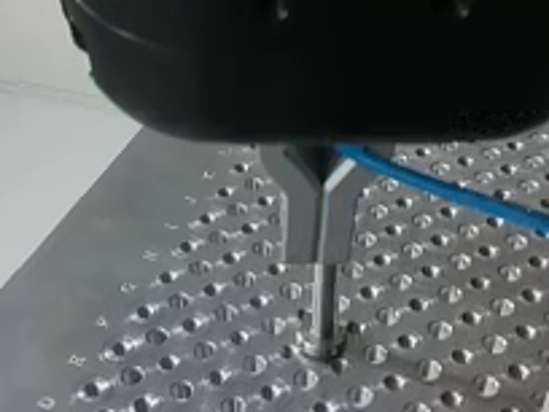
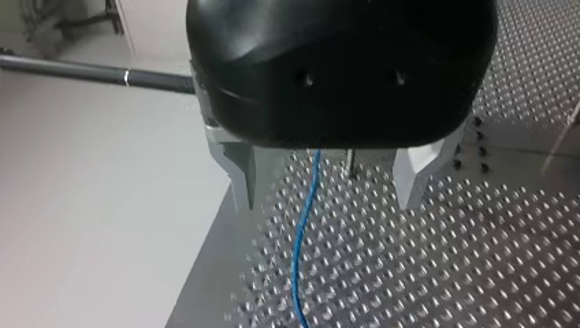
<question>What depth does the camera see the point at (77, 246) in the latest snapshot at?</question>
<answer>about 1.317 meters</answer>
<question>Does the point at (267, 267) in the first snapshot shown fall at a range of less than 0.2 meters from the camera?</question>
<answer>no</answer>
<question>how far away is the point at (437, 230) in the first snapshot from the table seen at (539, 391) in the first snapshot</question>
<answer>about 0.088 meters</answer>
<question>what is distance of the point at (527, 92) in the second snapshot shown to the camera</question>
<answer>about 0.605 meters</answer>
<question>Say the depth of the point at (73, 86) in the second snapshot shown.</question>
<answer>about 1.943 meters</answer>
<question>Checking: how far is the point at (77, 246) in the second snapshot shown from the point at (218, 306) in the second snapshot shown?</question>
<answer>about 1.139 meters</answer>
